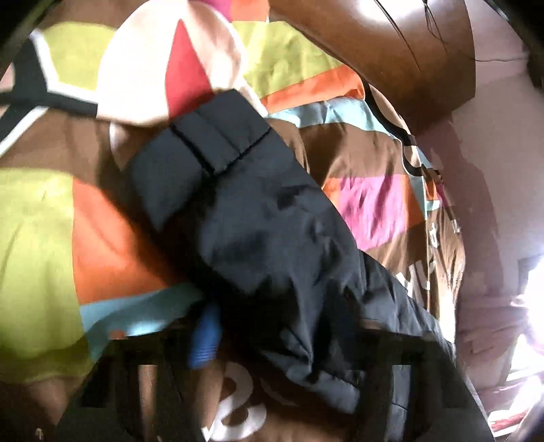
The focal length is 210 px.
depth from camera for the surface at <409, 265> 24.6 centimetres.
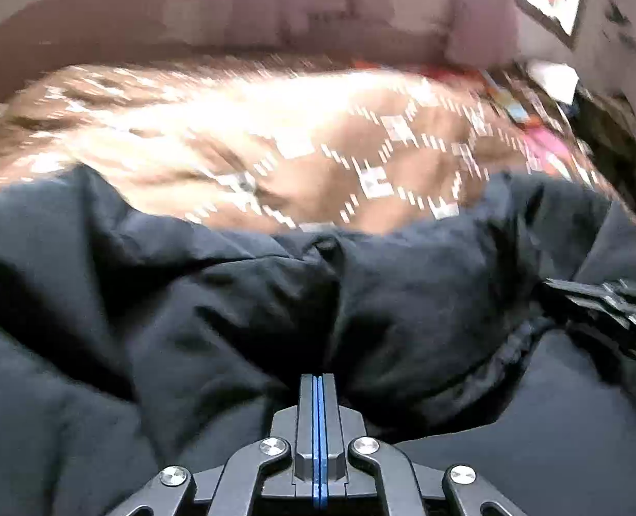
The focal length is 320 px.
depth from camera for the surface at <393, 372> 12.7 centimetres.
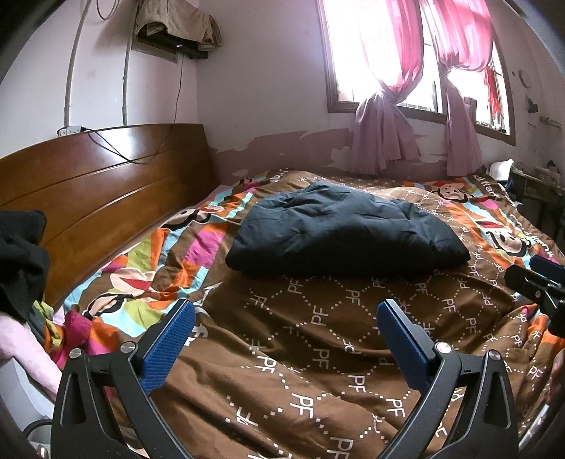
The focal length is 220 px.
depth from camera for the surface at <309, 109> 121.7 centimetres.
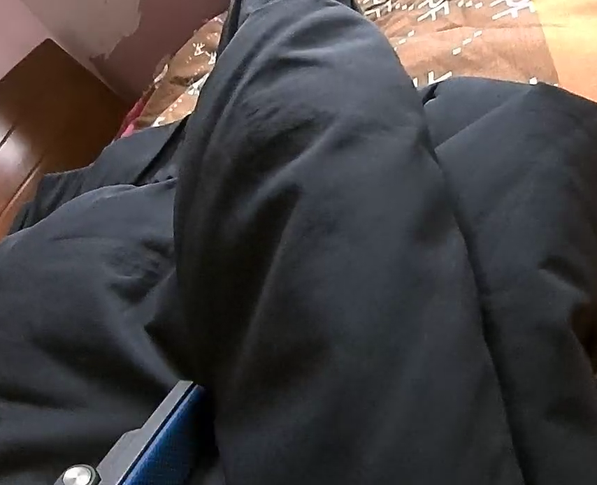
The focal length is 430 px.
depth from camera for the surface at <282, 135> 9.5 centimetres.
